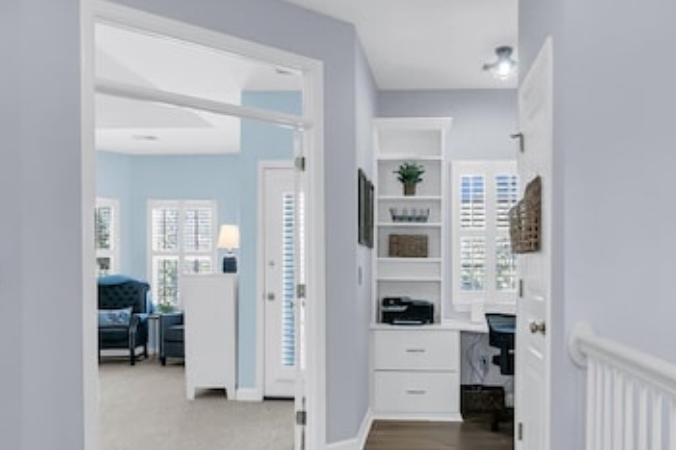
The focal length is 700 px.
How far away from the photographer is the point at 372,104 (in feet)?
17.9

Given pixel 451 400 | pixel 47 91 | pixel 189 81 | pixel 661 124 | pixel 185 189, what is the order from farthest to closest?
pixel 185 189, pixel 189 81, pixel 451 400, pixel 47 91, pixel 661 124

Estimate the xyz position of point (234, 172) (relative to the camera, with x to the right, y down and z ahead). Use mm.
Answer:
(-1408, -705, 9795)

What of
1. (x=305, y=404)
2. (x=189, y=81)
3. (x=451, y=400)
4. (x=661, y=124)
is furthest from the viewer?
(x=189, y=81)

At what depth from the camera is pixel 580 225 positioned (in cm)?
243

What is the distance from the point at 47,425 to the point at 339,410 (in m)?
1.67

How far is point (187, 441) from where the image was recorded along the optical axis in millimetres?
4598

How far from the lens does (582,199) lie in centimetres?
244

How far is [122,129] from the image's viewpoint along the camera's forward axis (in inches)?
322

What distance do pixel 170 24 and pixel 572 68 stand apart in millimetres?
2051

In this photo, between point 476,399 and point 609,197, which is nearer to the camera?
point 609,197

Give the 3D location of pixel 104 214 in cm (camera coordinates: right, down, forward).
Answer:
(-311, -12, 965)

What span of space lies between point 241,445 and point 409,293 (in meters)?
1.91

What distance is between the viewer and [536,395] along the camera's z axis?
3.02 meters

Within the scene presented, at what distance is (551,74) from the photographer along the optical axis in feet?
8.86

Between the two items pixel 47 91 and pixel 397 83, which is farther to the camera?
pixel 397 83

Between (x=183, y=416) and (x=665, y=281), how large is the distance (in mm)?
4015

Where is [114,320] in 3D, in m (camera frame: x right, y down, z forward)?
(-2.61, 1.13, 8.33)

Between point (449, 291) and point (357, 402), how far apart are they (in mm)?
1694

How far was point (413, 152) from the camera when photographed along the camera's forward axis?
5.82 meters

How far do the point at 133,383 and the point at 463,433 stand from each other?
3.64 m

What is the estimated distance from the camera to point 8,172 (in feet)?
10.2

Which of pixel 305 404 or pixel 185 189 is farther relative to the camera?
pixel 185 189
